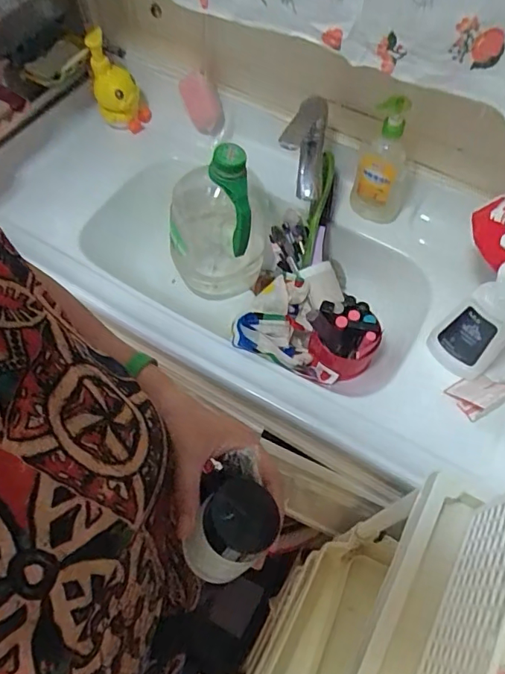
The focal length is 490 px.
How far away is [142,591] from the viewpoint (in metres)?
0.325

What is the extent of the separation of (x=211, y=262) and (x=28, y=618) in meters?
0.713

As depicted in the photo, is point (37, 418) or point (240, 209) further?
point (240, 209)

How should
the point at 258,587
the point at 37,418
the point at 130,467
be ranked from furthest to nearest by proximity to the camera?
the point at 258,587 → the point at 130,467 → the point at 37,418

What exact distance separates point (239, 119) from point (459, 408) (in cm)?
62.5

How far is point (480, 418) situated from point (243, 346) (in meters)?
0.339

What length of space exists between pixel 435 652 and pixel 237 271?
0.660 meters

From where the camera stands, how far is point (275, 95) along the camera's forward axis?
80.8cm

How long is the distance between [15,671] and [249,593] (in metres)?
1.048

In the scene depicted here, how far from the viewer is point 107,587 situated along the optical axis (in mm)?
287

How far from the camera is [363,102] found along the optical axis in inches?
27.59

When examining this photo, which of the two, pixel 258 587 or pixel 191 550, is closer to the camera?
pixel 191 550

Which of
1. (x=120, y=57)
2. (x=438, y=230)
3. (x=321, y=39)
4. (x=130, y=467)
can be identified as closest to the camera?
(x=130, y=467)

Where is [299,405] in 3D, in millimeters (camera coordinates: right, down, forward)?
(62, 91, 650)

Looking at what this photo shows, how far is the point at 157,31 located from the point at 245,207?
0.405 m

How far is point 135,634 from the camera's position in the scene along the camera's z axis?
0.325 metres

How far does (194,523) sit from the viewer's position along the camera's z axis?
343mm

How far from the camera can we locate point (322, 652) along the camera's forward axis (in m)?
0.580

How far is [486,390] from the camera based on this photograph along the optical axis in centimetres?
65.3

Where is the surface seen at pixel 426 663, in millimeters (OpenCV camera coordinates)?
(104, 194, 289)

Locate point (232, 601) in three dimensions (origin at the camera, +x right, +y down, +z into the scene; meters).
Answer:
(-0.047, 0.634, 1.165)

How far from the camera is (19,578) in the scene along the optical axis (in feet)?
0.769

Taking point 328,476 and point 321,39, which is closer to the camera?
point 321,39
